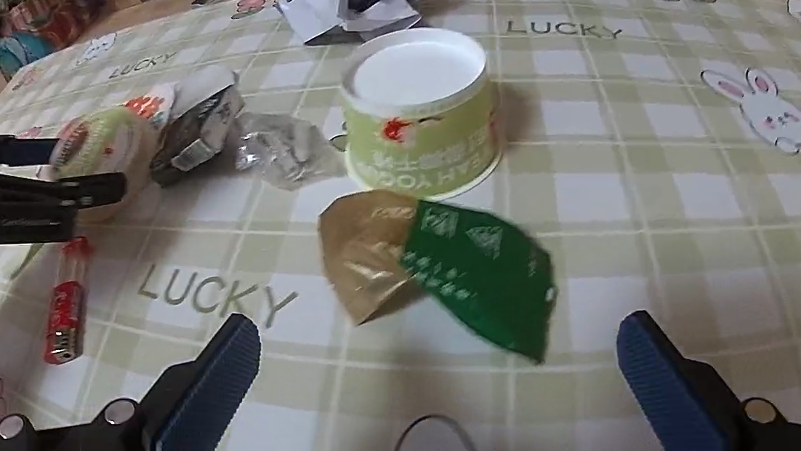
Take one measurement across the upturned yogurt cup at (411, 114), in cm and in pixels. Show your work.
Physical size ~ 7.1 cm
Edges: (345, 121), (497, 106)
Size in the image = sqrt((497 - 345)**2 + (121 - 106)**2) = 153 px
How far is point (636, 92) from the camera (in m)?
0.26
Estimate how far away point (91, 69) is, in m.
0.40
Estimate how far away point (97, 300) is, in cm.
18.7
